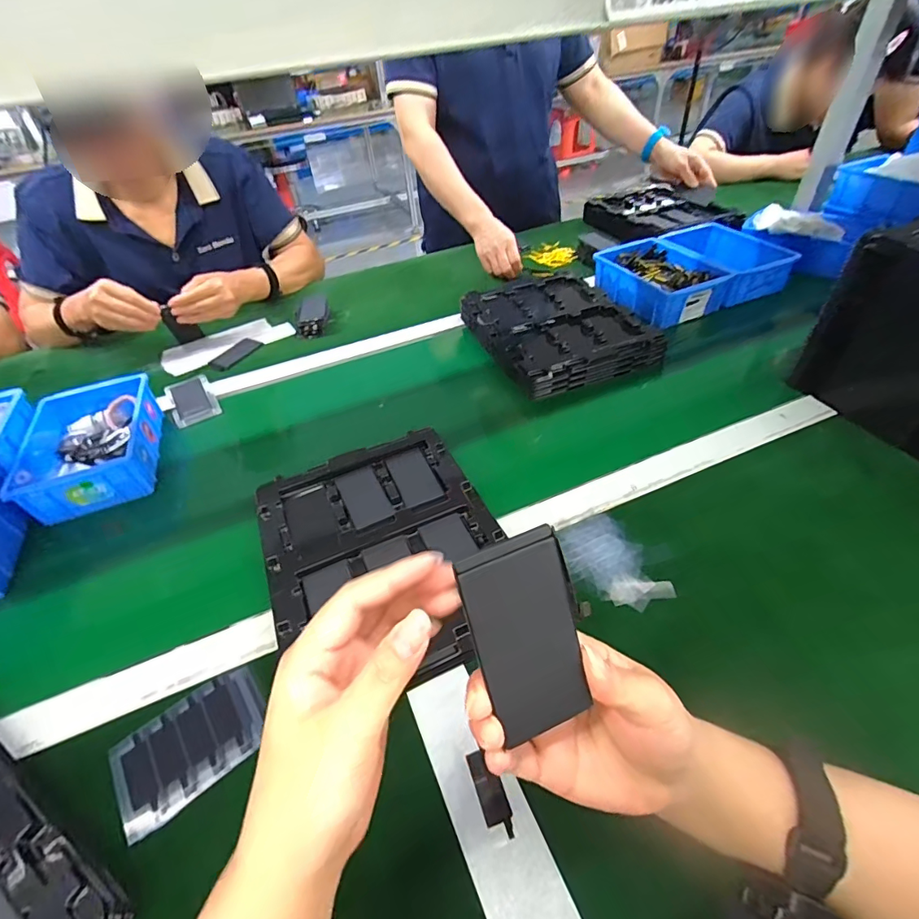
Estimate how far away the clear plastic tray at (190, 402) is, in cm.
69.8
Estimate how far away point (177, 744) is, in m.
0.357
